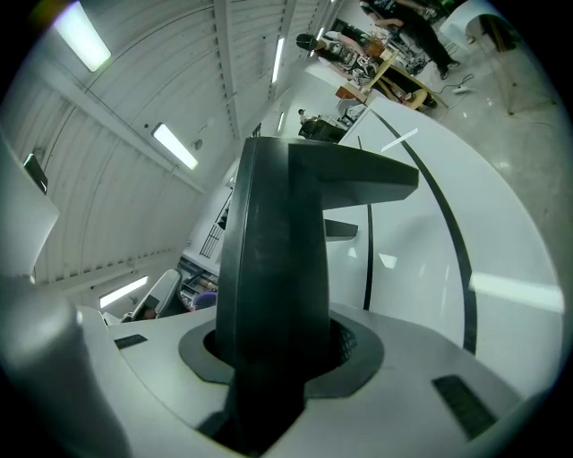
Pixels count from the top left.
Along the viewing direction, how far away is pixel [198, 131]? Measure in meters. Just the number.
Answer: 1.999
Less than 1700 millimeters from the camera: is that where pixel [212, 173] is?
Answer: No
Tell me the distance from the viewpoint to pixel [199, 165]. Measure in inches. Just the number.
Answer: 105.5
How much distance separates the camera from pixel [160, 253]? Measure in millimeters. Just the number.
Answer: 2677
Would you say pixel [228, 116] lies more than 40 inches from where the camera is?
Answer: Yes
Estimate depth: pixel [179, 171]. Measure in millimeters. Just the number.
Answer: 1947
